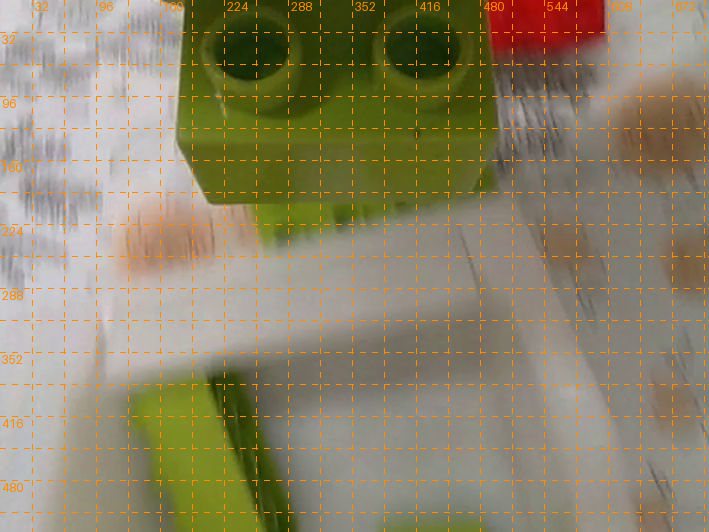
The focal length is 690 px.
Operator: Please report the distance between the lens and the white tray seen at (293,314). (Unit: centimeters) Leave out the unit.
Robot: 16.3
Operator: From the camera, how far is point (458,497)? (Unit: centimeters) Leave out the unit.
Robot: 21.2
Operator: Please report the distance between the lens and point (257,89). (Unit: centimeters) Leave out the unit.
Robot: 6.6
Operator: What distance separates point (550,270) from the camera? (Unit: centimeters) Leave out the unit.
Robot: 20.2
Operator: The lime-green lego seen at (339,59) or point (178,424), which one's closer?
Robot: lime-green lego seen at (339,59)
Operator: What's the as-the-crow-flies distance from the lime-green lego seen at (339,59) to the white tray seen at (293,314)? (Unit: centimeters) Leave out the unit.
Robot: 9.9
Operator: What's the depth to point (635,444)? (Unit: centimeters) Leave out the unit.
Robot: 21.1
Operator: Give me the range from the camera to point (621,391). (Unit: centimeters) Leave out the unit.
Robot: 20.8
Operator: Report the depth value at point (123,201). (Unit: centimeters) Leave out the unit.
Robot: 20.1
